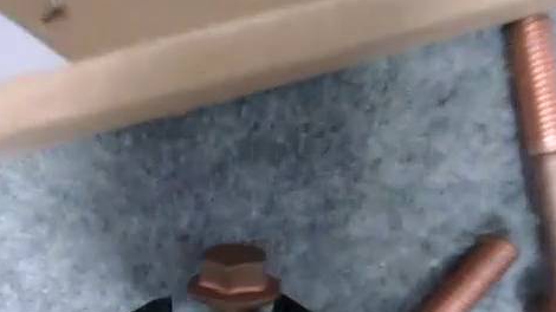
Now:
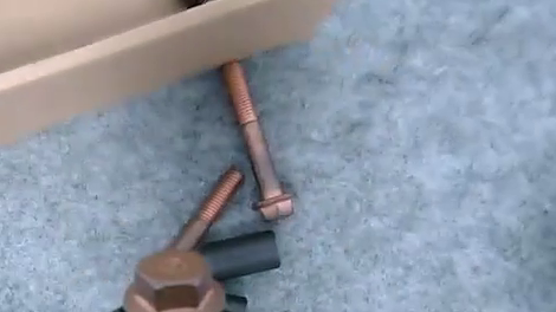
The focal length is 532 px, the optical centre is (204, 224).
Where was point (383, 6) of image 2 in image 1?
out of view
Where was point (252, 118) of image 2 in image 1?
out of view
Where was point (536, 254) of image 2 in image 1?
out of view
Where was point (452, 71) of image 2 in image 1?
out of view
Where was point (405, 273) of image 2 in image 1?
out of view
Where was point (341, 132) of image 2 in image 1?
out of view
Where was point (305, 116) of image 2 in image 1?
out of view
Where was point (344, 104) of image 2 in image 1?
out of view
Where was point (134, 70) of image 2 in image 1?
[403, 47]
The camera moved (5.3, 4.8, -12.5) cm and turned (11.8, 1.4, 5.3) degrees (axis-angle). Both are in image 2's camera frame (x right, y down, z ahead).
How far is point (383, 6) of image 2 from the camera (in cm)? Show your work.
Match in image 1: out of view, so can't triangulate
Depth: about 25.8 cm
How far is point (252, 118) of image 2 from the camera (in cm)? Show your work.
Match in image 1: out of view, so can't triangulate
Depth: about 24.5 cm
